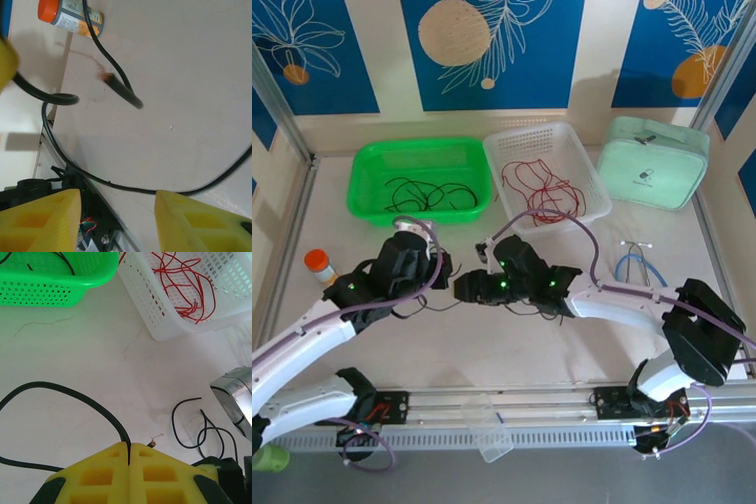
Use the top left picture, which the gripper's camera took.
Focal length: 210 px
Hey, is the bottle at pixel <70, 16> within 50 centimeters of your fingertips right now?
yes
